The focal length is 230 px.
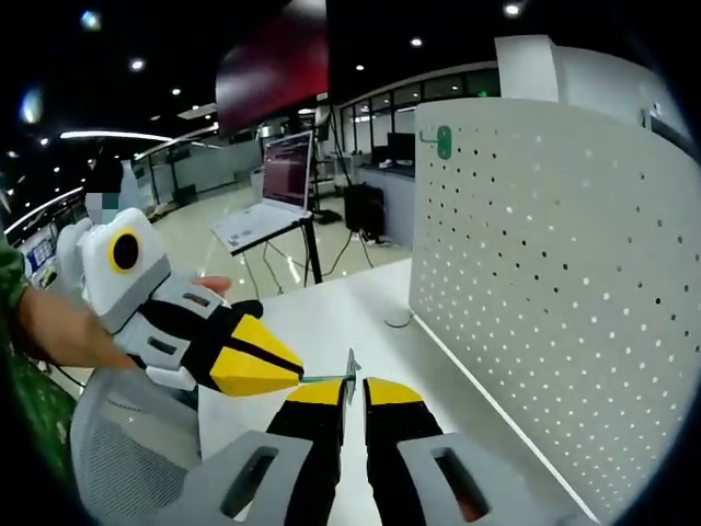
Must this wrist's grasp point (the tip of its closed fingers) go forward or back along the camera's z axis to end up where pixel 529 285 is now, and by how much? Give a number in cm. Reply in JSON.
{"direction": "forward", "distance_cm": 5.8}

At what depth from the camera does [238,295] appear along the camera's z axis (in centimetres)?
197.3

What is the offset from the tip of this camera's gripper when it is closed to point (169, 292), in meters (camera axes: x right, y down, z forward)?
(-0.148, -0.040, 0.003)

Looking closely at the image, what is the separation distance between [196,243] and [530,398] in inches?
161.83

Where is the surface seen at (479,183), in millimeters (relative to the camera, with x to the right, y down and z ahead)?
(138, -97, 215)

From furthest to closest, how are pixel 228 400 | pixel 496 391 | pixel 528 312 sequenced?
pixel 228 400
pixel 496 391
pixel 528 312

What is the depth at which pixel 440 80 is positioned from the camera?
2.790 m

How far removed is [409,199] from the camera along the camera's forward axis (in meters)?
2.108

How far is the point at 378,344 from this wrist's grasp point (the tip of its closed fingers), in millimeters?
268

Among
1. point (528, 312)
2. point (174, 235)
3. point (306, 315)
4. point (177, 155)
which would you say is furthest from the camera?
point (177, 155)

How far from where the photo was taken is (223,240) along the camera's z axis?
22.84 inches

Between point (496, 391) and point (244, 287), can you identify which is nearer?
point (496, 391)

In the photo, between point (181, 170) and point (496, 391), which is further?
point (181, 170)

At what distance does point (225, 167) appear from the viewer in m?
4.878

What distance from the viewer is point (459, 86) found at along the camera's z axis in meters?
2.552

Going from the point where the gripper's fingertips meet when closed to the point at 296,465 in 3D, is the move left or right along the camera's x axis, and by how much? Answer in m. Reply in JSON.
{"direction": "left", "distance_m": 0.027}

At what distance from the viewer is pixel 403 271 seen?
57.8 centimetres

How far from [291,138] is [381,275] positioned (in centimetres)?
50.0

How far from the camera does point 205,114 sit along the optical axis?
365.1cm

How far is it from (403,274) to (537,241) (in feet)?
1.326

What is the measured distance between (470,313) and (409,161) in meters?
2.743

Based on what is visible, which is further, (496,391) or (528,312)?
(496,391)

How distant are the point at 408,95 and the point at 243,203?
418.9 cm

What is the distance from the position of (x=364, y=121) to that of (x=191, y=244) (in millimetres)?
4545

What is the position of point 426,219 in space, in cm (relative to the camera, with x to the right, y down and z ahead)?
(10.7, -7.6, 32.6)

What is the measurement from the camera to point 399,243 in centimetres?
245.3

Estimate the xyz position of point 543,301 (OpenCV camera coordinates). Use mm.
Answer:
(187, 30, 171)
